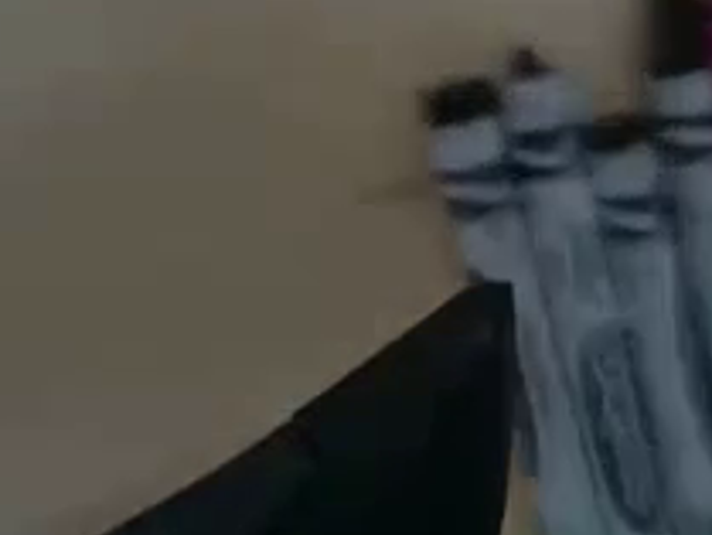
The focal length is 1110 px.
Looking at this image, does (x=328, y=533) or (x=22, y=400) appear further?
(x=22, y=400)

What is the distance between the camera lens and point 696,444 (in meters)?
0.142

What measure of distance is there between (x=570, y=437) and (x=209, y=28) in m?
0.066

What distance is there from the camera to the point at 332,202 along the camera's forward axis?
0.441 ft

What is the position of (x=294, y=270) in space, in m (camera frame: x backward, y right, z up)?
(-0.136, -0.007, 0.000)

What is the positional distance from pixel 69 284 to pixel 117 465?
23mm

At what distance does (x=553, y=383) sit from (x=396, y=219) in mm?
28

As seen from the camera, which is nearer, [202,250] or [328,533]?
[328,533]

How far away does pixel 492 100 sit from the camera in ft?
0.428

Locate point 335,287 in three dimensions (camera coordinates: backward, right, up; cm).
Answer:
(-13.7, -0.2, -0.2)

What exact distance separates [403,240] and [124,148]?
0.033 metres

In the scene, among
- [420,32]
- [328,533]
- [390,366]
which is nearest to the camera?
[328,533]

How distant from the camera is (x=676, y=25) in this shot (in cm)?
12.9

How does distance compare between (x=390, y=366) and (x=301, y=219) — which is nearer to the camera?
(x=390, y=366)

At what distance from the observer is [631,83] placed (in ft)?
0.435

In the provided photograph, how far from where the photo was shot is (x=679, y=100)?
0.130m

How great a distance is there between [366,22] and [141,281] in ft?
0.129

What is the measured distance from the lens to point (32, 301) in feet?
0.443

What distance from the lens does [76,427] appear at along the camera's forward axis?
14.0cm

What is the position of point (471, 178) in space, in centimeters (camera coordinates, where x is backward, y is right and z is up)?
(-13.1, 1.4, 1.0)

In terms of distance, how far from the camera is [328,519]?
65 millimetres

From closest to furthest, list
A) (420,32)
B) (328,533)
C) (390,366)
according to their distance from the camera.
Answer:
(328,533) → (390,366) → (420,32)

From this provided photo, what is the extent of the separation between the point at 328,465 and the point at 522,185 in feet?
0.221
